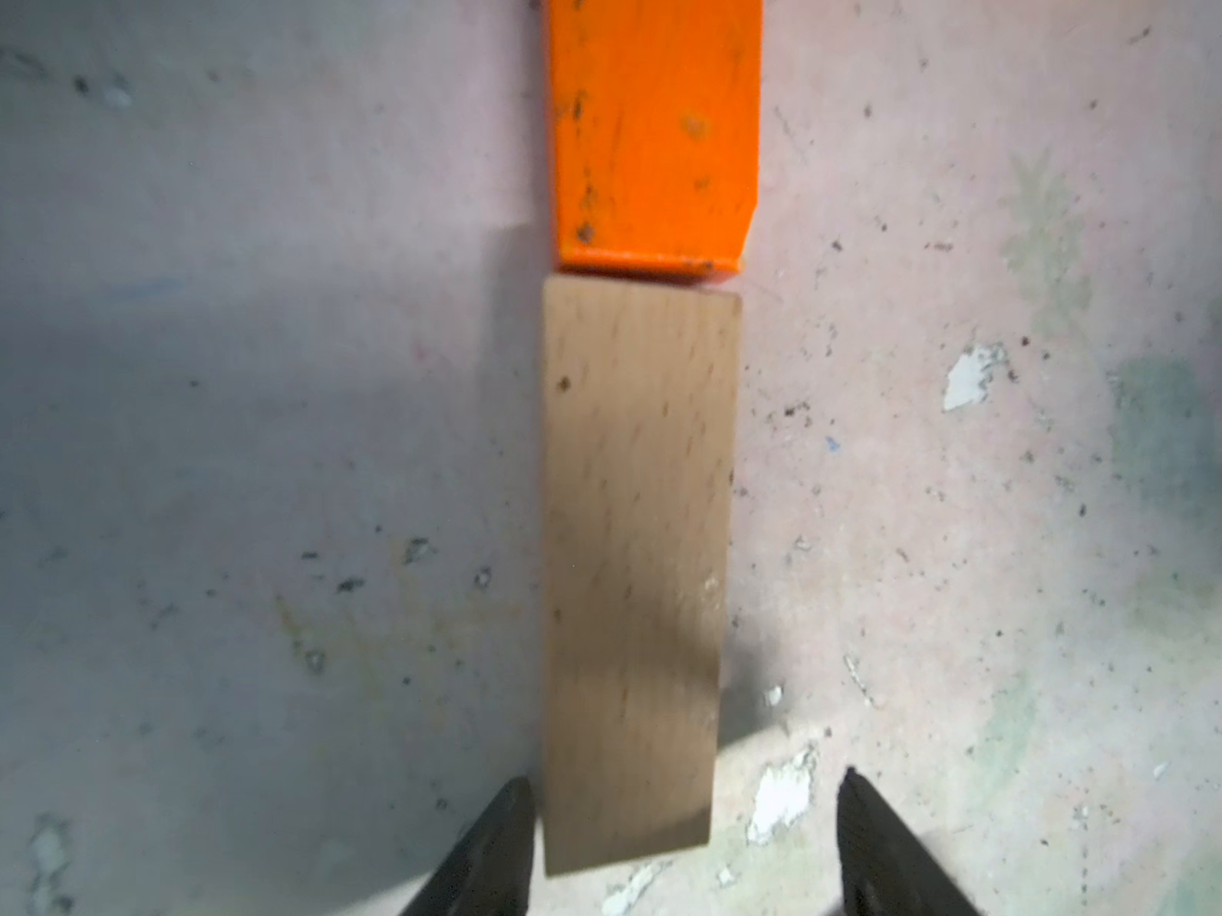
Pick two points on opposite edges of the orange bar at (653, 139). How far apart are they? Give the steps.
True span ≈ 2.8 cm
Opposite edges: (551, 139), (759, 139)
Span in pixels = 759 − 551 = 208 px
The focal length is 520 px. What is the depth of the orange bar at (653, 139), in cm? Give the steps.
Distance from the camera = focal length × true span ÷ span in pixels = 520 × 2.8 ÷ 208 = 7.0 cm
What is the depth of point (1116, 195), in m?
0.11
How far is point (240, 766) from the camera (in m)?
0.08
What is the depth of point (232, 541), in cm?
7.4
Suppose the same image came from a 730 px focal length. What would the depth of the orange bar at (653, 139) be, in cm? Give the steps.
Distance from the camera = focal length × true span ÷ span in pixels = 730 × 2.8 ÷ 208 = 9.8 cm
